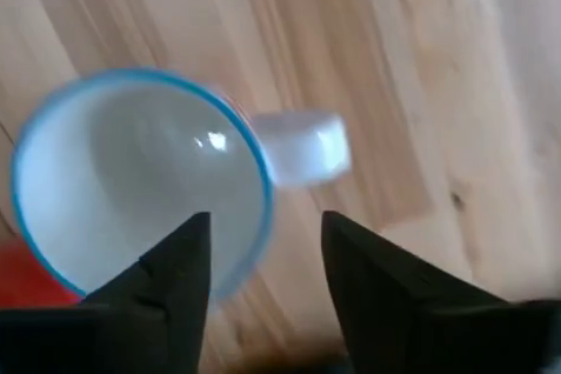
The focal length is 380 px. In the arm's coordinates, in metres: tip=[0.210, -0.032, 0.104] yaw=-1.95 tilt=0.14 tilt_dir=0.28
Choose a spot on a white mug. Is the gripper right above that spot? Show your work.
White mug: pixel (141, 154)
Going straight down, the gripper lands at: (270, 147)
Offset right in the picture ≈ -0.073 m
Offset up in the picture ≈ -0.003 m
Picture right, in the arm's axes = (cos(yaw), sin(yaw)) = (cos(-1.95), sin(-1.95)) = (-0.370, -0.929)
Picture up, in the arm's axes = (-sin(yaw), cos(yaw)) = (0.929, -0.370)
Move = offset right × picture right + offset up × picture up = -0.073 × (-0.370, -0.929) + (-0.003) × (0.929, -0.370) = (0.024, 0.069) m
Target = tip + move = (0.210, -0.032) + (0.024, 0.069) = (0.234, 0.037) m
Length of the move = √(0.024² + 0.069²) = 0.073 m
Lined up (within 0.02 m)? 0.073 ≥ 0.02, so no
